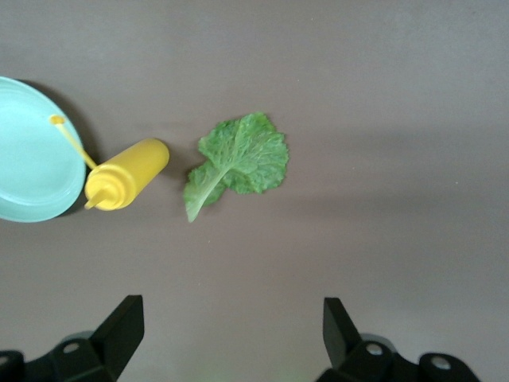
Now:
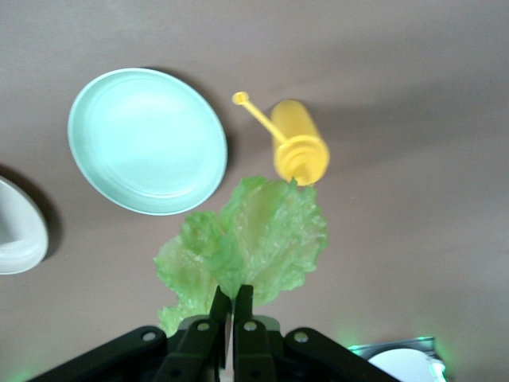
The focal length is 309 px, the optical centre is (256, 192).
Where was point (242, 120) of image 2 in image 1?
[110, 147]
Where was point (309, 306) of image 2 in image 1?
[164, 347]
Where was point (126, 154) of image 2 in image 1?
out of view
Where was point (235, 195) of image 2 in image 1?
moved
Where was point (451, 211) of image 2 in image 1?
[301, 272]
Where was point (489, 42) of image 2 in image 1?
[327, 128]
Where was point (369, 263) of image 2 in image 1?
[224, 310]
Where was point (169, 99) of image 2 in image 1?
[41, 113]
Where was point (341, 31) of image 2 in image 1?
[204, 90]
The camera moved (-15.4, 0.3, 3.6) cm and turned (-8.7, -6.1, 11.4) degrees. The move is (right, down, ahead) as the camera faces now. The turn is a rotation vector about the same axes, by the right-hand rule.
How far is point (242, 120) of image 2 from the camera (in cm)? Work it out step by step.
Same point in image 1: (110, 147)
Lens distortion: small
With the camera's turn undone = (110, 147) rotated by (8.7, 6.1, -11.4) degrees = (135, 128)
Shift in x = 135 - 242 = -107 px
Pixels from centre = 135 - 256 = -121 px
Depth = (focal length * move right - pixels from centre * move ahead) / shift = (309 * (-15.4) - (-121) * 3.6) / (-107) = (-4758.6 - (-435.6)) / (-107) = -4323 / (-107) = 40.4 cm
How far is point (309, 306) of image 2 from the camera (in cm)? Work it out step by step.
Same point in image 1: (164, 347)
Lens distortion: small
With the camera's turn undone = (164, 347) rotated by (8.7, 6.1, -11.4) degrees = (228, 300)
Shift in x = 228 - 309 = -81 px
Pixels from centre = 228 - 256 = -28 px
Depth = (focal length * move right - pixels from centre * move ahead) / shift = (309 * (-15.4) - (-28) * 3.6) / (-81) = (-4758.6 - (-100.8)) / (-81) = -4657.8 / (-81) = 57.5 cm
